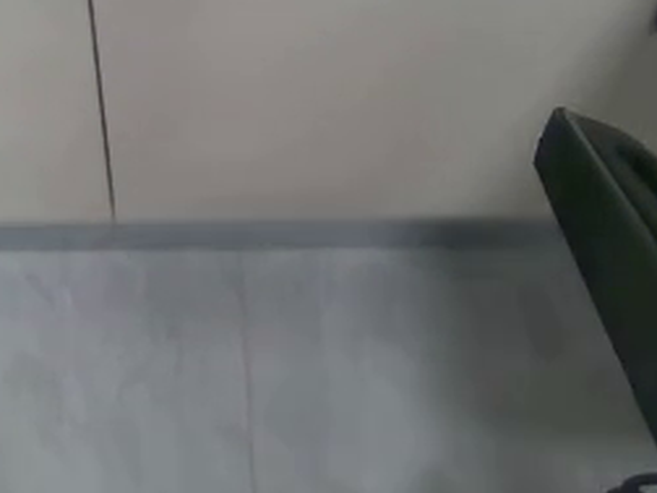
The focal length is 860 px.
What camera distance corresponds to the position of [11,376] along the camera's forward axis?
796 millimetres

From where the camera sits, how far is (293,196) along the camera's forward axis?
0.768m

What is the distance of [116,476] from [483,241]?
0.460 m

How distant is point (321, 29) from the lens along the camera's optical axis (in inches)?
23.88

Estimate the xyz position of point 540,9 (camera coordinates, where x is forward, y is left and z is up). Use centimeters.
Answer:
(62.0, -14.7, 16.9)

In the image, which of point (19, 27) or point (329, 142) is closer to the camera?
point (19, 27)

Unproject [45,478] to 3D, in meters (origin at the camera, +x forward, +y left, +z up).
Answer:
(0.738, 0.253, -0.209)

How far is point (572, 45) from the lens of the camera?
657 millimetres

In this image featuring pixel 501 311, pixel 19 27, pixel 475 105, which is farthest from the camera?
pixel 501 311

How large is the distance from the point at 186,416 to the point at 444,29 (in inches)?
16.52

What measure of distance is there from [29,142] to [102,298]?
0.249m

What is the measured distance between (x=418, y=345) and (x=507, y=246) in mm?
167

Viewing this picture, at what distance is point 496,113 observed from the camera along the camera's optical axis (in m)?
0.710

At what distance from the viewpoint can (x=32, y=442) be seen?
758mm

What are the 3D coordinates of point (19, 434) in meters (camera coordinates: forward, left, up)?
(0.760, 0.287, -0.176)

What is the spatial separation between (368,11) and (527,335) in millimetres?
420

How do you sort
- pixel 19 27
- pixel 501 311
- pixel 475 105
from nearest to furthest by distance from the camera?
1. pixel 19 27
2. pixel 475 105
3. pixel 501 311

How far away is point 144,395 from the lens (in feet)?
2.635

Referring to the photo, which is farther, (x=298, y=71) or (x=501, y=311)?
(x=501, y=311)

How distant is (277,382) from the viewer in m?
0.828

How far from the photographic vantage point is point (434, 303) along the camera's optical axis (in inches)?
35.60

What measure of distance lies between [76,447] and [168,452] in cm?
8.4
